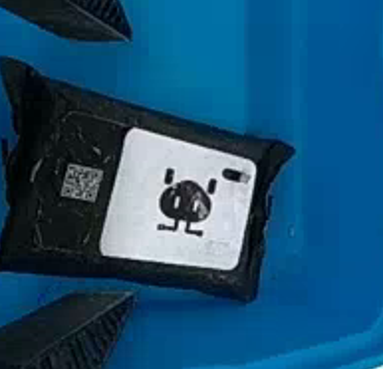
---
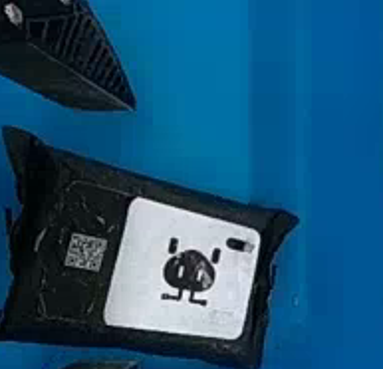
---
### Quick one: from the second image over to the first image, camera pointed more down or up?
Down.

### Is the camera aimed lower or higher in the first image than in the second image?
Lower.

